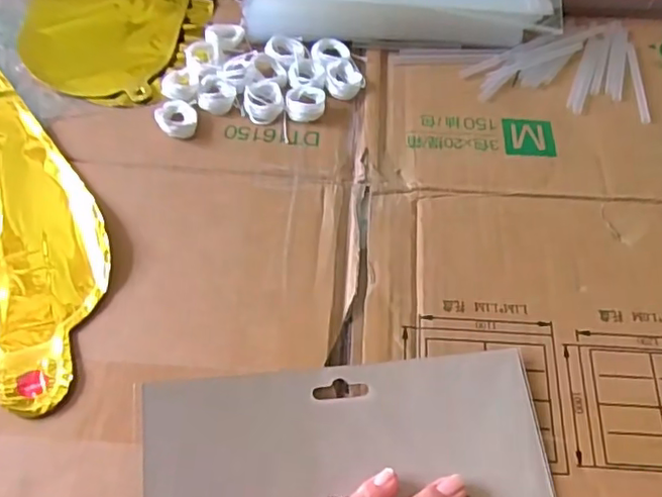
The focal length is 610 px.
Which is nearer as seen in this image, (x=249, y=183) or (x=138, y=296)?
(x=138, y=296)

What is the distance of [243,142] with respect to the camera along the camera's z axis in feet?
1.34

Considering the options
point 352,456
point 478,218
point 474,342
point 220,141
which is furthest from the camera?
point 220,141

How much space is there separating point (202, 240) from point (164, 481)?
13.9 centimetres

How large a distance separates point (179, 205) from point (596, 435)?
270mm

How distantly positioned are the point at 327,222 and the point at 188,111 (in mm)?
131

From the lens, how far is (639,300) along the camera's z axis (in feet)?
1.13

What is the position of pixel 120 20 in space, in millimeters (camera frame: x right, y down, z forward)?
(-164, -178, 475)

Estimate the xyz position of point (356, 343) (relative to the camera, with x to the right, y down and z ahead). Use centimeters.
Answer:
(1.4, 5.3, 33.4)

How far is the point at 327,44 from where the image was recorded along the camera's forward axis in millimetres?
452

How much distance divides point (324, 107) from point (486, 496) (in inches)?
10.42

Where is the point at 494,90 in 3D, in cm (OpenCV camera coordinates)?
(11.7, -11.2, 43.0)

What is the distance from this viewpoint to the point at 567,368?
32.5 centimetres

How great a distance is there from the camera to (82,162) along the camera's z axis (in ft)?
1.30

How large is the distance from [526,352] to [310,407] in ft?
0.40

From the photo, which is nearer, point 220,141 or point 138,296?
point 138,296

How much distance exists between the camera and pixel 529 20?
43.6cm

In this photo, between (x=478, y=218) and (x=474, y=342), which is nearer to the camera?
(x=474, y=342)

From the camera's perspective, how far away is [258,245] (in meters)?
0.36

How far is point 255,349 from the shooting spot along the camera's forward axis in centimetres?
32.7

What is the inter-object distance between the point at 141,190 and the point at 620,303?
29.5cm

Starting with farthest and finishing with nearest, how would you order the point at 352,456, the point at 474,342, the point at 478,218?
the point at 478,218, the point at 474,342, the point at 352,456

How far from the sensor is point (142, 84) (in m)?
0.44
